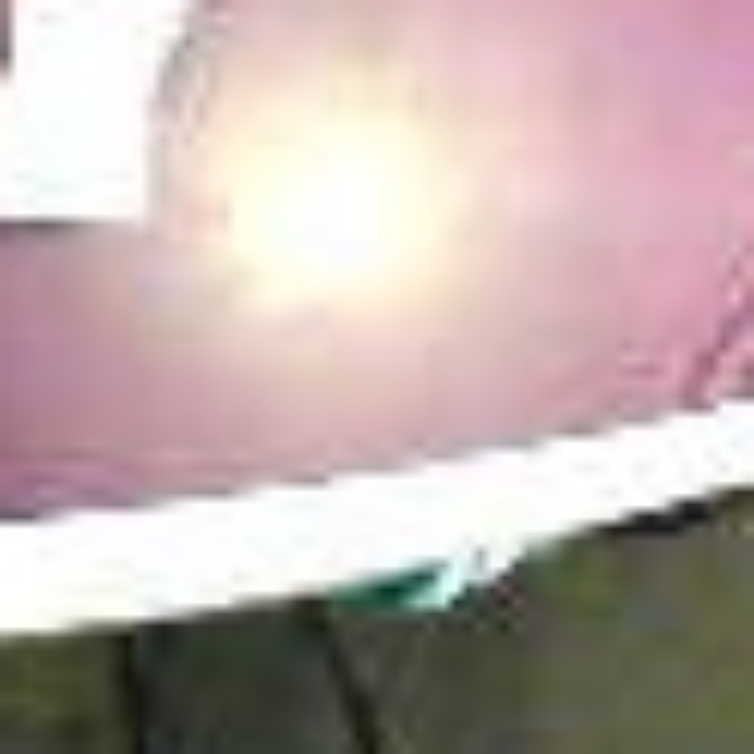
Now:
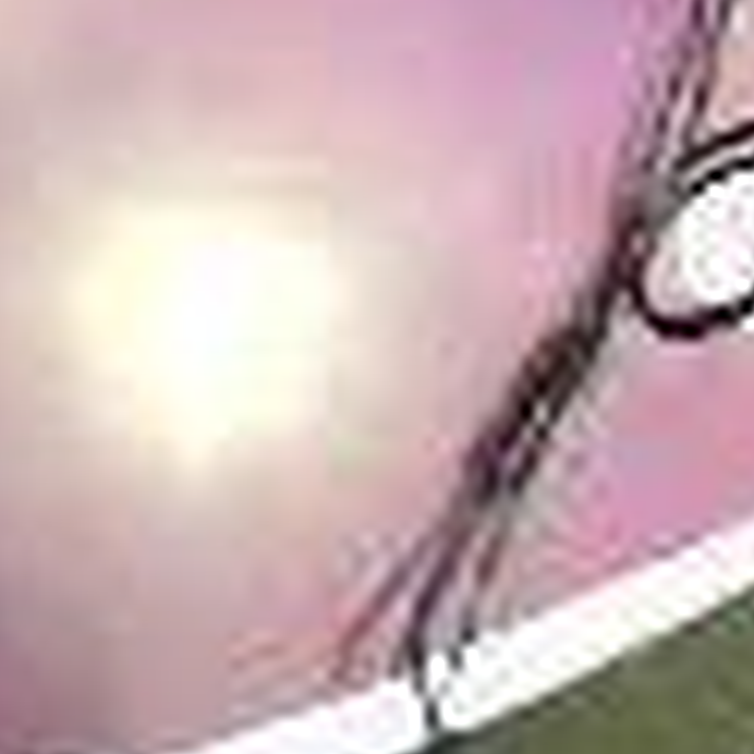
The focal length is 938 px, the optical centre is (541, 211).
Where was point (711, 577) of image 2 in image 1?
out of view
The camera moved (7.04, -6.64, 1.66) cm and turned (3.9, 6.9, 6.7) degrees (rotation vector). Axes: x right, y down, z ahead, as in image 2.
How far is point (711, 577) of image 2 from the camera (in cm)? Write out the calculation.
Match in image 1: out of view, so can't triangulate
Depth by eye: about 38.7 cm
